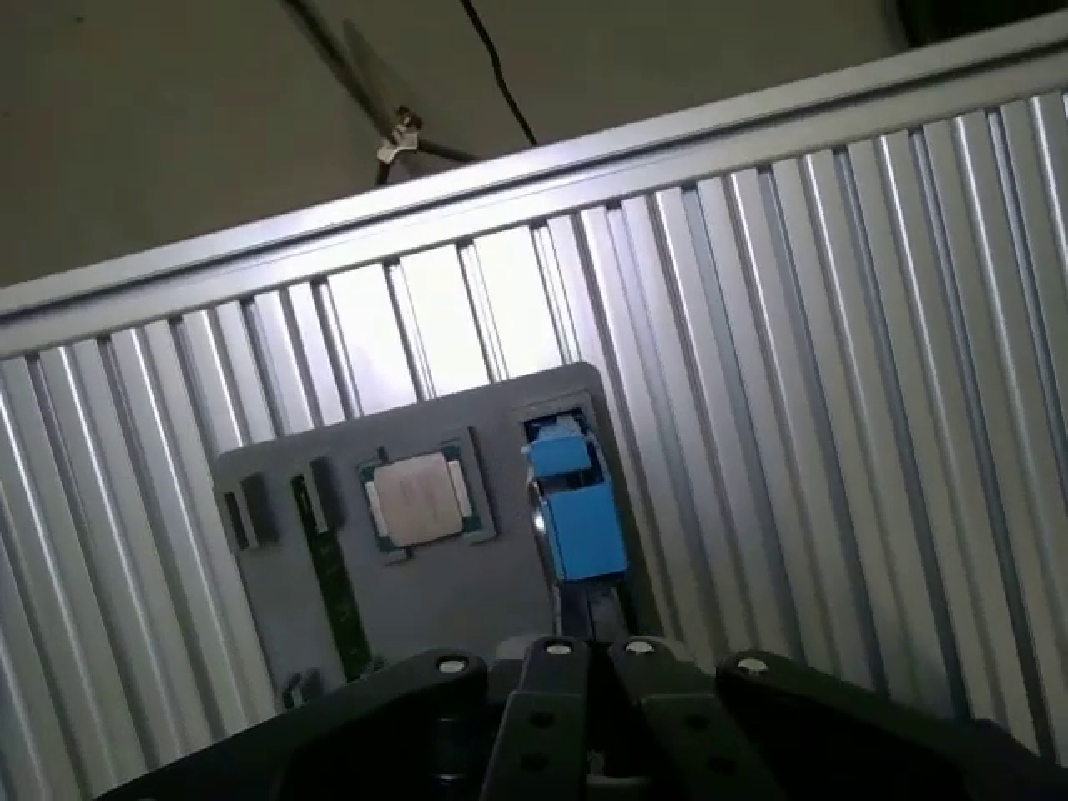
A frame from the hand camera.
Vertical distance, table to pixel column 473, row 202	0 cm.
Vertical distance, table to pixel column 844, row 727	24 cm.
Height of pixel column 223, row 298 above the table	0 cm.
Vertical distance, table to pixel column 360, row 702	24 cm.
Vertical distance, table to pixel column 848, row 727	24 cm.
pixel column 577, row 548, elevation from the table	15 cm.
